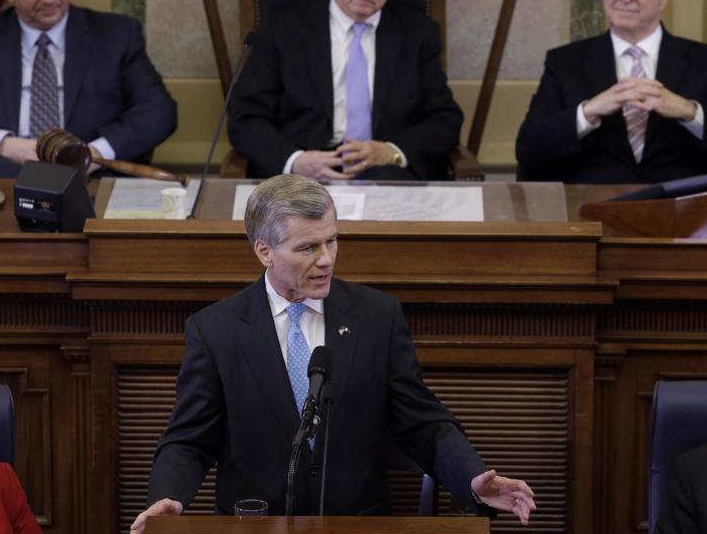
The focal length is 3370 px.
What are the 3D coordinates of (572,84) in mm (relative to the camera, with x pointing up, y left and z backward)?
(570, -686, -10553)

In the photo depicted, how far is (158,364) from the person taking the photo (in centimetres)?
820

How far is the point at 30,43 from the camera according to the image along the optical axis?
36.8ft

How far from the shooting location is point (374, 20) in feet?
36.6

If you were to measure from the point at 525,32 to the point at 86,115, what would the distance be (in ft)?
7.10

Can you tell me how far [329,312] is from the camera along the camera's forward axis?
23.4 ft

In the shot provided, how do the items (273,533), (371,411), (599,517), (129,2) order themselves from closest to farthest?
(273,533) < (371,411) < (599,517) < (129,2)

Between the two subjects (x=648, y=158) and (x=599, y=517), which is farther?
(x=648, y=158)

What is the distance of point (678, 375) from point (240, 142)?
9.22 feet

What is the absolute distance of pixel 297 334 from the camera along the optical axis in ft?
23.4

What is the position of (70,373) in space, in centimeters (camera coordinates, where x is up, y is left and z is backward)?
(-27, 70, -838)

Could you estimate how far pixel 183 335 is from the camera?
8.21m

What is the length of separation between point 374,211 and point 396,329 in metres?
1.60

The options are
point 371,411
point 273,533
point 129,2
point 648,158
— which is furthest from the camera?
point 129,2

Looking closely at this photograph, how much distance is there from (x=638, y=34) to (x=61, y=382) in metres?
2.87

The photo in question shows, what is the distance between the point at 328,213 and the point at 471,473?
2.10 feet

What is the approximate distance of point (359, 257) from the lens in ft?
26.7

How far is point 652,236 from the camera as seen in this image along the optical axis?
8.69 metres

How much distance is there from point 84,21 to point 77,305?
10.2 ft

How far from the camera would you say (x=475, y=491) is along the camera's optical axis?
6.47 m

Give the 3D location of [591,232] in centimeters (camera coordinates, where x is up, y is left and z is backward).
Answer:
(8, -57, -808)

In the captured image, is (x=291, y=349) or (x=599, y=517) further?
(x=599, y=517)

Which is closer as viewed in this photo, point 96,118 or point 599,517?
point 599,517
